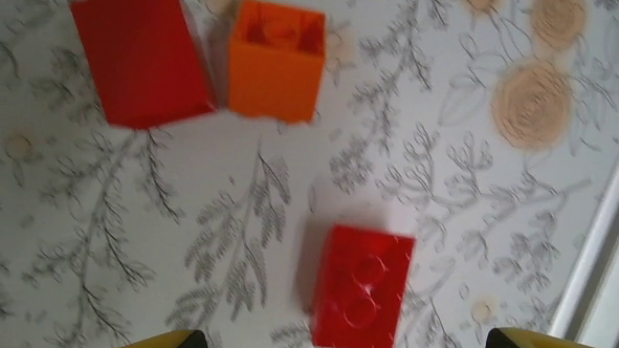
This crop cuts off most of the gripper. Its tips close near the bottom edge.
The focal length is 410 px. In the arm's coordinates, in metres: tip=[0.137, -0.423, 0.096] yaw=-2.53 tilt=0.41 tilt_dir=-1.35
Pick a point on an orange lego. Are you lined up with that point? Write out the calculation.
Orange lego: pixel (278, 41)
Going straight down, the gripper lands at: (317, 274)
Offset right in the picture ~ -0.013 m
Offset up in the picture ~ 0.084 m
Picture right, in the arm's axes = (cos(yaw), sin(yaw)) = (cos(-2.53), sin(-2.53)) = (-0.819, -0.574)
Picture up, in the arm's axes = (-sin(yaw), cos(yaw)) = (0.574, -0.819)
Move = offset right * picture right + offset up * picture up = -0.013 * (-0.819, -0.574) + 0.084 * (0.574, -0.819) = (0.059, -0.061) m
Target = tip + move = (0.137, -0.423) + (0.059, -0.061) = (0.196, -0.484) m
Distance to move = sqrt(0.059**2 + (-0.061)**2) = 0.085 m
Lined up (within 0.02 m)? 0.085 >= 0.02, so no
